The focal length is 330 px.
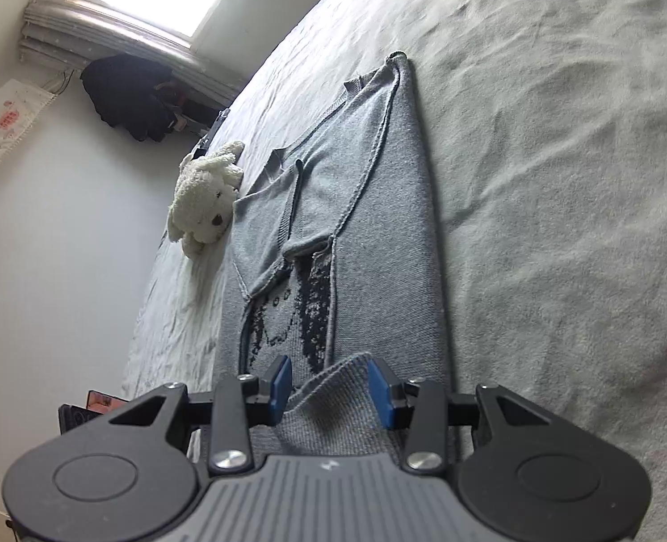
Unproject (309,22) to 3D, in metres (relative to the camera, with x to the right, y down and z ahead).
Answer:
(-0.074, -0.829, 0.873)

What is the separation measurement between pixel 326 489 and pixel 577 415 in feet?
0.35

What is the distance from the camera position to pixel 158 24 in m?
1.81

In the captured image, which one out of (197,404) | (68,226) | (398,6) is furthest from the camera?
(68,226)

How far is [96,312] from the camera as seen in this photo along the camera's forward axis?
155.9cm

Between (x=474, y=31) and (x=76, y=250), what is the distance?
2.16 meters

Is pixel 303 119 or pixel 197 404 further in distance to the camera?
pixel 303 119

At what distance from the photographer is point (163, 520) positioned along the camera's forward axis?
1.28 inches

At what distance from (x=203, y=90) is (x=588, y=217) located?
270.0 centimetres

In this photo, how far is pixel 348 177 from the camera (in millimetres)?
278

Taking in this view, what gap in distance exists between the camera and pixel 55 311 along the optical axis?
136.9cm

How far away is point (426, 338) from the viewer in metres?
0.15

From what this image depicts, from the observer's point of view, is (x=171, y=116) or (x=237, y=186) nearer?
(x=237, y=186)

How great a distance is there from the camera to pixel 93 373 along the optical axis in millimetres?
1425

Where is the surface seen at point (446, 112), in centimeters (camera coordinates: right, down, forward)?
(8.5, -11.9, 21.9)

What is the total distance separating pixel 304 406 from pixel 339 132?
26.3cm

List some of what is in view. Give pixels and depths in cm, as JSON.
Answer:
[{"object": "hem", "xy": [334, 412], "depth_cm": 16.5}, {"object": "white plush toy", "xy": [204, 202], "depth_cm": 53.4}]

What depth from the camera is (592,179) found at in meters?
0.12
